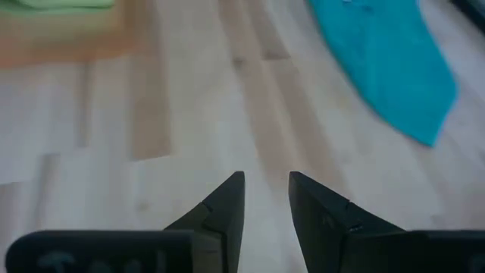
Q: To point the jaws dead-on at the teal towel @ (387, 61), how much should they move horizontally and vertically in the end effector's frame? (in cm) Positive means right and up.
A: [19.1, 3.5]
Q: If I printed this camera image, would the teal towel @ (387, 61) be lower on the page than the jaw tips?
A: no
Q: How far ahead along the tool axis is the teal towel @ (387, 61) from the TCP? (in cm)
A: 26.3
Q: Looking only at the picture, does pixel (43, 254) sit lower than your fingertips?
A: yes
